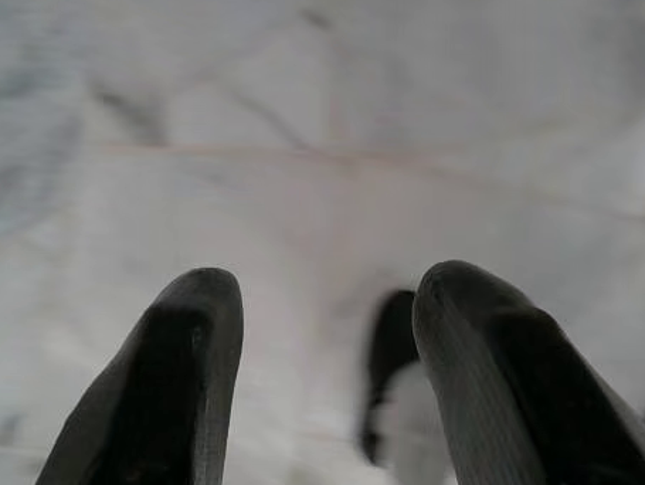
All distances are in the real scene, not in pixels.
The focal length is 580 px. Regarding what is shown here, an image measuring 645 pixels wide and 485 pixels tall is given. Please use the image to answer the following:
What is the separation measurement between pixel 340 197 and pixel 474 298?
60.7 cm

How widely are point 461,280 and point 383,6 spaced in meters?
0.762

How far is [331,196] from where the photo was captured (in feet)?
2.260

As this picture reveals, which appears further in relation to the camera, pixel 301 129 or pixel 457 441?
pixel 301 129

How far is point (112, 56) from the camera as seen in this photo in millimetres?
789

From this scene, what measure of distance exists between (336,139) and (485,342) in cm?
65.4

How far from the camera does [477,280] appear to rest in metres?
0.091

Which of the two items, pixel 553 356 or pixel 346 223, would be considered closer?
pixel 553 356

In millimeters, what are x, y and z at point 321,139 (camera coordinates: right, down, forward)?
(-2, -126, 712)

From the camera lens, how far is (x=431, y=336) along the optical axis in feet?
0.316

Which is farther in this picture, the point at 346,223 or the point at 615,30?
the point at 615,30

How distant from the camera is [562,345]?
0.070m

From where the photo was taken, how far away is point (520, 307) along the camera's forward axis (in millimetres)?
78

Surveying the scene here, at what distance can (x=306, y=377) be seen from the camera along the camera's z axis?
0.676 m

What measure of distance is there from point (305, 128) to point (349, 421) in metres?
0.358

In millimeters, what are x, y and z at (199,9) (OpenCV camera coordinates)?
(-170, -321, 788)

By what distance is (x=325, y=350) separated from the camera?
674mm
